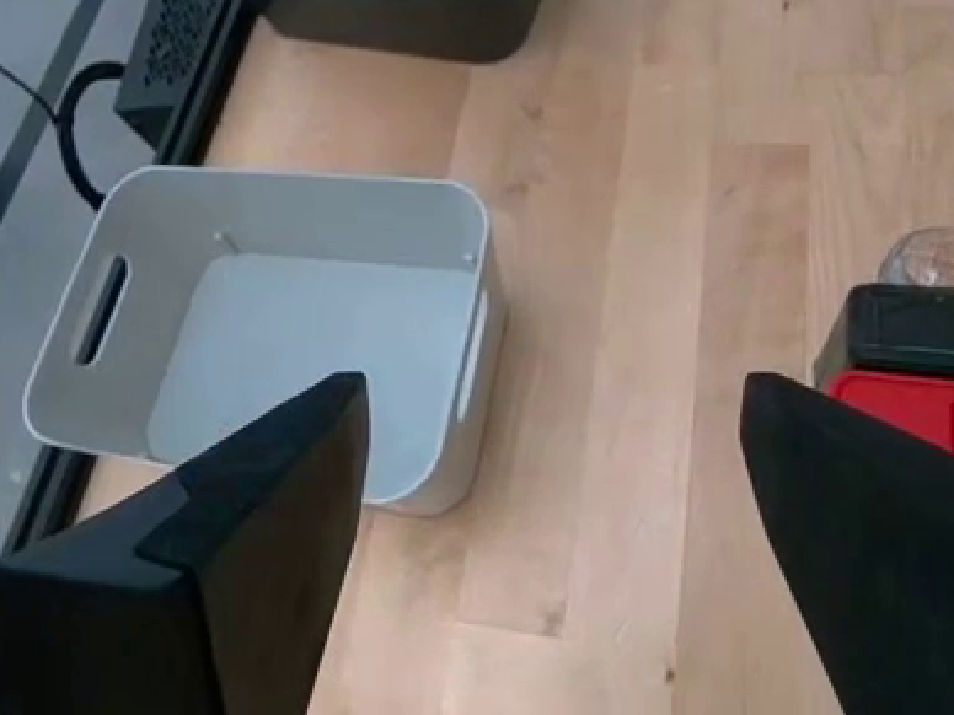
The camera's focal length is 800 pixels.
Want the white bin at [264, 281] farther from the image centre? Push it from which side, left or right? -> right
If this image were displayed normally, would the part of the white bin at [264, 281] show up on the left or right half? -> left
